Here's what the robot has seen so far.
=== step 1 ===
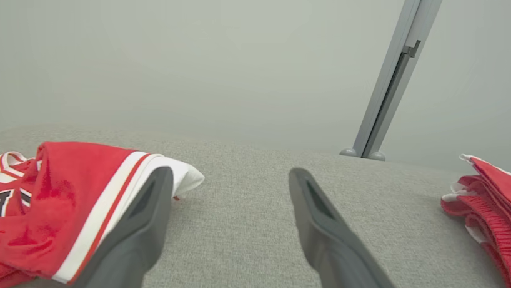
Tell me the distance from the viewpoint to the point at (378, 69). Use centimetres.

66.3

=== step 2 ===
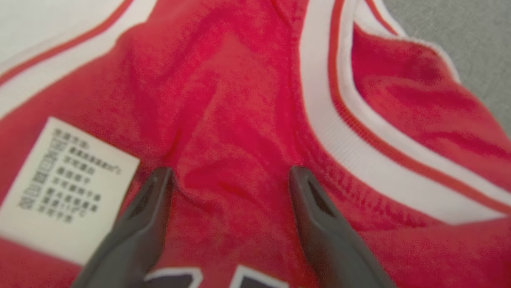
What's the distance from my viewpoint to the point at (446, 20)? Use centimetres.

15.4

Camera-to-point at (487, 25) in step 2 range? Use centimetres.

15.6

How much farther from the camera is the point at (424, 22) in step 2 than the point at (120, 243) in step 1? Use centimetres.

8.1

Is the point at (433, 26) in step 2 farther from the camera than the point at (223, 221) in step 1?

no

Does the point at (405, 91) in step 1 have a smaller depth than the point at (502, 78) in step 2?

no

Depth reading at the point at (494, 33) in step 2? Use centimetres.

15.4

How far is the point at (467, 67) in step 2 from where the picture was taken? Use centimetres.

14.2

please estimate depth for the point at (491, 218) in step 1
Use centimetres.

27.1

